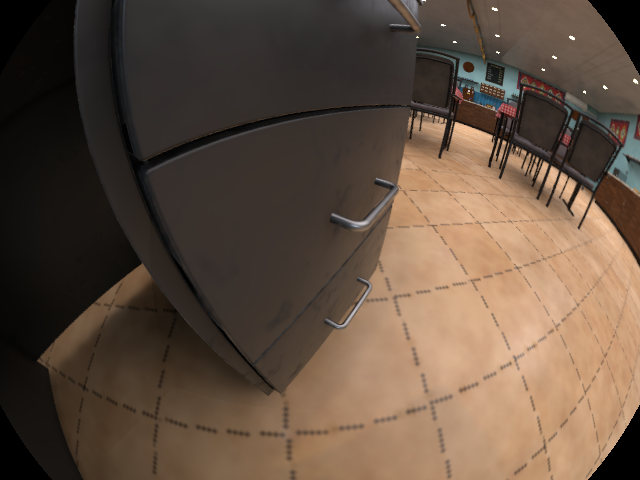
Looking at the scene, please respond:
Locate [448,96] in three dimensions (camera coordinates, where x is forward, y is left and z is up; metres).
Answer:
(1.374, -1.129, 1.260)

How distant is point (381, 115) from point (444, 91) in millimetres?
1909

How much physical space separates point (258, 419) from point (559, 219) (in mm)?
2499

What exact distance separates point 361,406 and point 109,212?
87.2 cm

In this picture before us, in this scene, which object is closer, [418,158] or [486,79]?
[418,158]

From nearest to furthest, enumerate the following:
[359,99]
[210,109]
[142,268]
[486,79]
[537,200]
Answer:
[210,109]
[359,99]
[142,268]
[537,200]
[486,79]

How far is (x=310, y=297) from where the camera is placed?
0.27 m

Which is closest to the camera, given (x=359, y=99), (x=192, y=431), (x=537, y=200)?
(x=359, y=99)

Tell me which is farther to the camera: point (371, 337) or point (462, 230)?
point (462, 230)

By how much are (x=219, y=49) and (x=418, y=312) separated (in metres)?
0.69

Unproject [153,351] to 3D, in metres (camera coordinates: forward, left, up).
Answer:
(0.437, 0.481, -0.322)

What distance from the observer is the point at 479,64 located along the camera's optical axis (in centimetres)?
423.0

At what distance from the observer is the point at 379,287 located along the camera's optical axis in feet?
2.14

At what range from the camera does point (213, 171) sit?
0.09m

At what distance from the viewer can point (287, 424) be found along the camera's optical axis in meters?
0.35

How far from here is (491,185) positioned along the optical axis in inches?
54.98

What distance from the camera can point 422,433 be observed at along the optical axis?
12.32 inches

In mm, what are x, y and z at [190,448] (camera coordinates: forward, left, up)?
(262, 295, -474)

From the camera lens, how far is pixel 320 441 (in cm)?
32.1

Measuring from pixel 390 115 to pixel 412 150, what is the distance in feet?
6.36

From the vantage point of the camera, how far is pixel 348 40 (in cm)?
12.3

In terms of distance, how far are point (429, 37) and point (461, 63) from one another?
165.9 centimetres

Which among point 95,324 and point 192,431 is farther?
point 95,324
